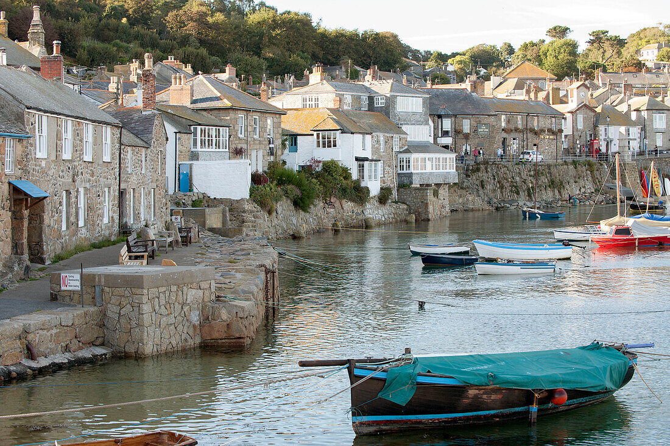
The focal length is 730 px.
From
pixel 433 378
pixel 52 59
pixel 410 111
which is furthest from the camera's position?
pixel 410 111

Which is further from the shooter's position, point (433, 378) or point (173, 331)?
point (173, 331)

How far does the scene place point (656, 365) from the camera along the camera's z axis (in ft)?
71.1

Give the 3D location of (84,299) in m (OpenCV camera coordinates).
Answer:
(-6.91, 2.11, 20.20)

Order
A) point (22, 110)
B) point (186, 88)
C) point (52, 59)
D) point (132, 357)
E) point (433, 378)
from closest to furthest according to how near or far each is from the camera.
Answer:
point (433, 378) < point (132, 357) < point (22, 110) < point (52, 59) < point (186, 88)

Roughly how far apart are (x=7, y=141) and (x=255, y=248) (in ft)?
51.2

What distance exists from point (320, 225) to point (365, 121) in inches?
569

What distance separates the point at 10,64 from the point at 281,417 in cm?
3478

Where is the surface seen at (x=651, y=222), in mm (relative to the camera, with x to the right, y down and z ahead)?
(23893, -23, 55344)

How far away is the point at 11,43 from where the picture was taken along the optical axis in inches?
1906

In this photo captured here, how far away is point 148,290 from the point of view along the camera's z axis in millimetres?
19594

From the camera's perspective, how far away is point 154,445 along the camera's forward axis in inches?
519

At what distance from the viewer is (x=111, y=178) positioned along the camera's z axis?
33125 millimetres

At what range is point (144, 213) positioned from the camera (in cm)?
3759

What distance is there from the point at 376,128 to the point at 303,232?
59.3 ft

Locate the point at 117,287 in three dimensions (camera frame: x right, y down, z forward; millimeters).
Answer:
(-5900, 1741, 19859)

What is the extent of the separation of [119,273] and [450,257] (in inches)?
1055

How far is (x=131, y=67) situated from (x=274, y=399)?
63.2 metres

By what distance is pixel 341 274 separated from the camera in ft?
127

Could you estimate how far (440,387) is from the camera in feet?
52.0

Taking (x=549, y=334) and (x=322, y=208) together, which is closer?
(x=549, y=334)

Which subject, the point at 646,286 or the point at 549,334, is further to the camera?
the point at 646,286

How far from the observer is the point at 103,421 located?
16266mm
